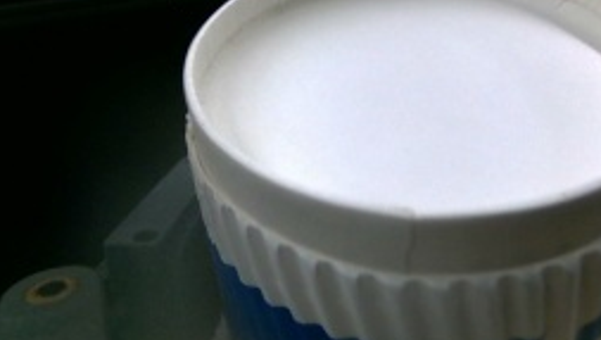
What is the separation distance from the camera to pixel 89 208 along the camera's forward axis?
115.7 centimetres

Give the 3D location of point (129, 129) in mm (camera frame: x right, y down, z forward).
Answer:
(-345, -85, 1104)

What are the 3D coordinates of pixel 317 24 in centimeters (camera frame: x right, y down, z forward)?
(0.3, -2.4, 8.6)

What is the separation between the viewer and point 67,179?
44.18 inches

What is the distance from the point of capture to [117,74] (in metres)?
1.056

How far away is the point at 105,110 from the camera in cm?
108.0

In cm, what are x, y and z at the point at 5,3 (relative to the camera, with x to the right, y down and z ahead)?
(-53.2, -30.5, 99.5)

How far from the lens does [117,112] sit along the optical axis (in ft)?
3.561

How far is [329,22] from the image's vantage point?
0.086 meters

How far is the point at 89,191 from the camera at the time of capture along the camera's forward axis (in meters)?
1.142

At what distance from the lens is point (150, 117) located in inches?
43.40

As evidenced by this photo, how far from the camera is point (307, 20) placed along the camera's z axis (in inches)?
3.43
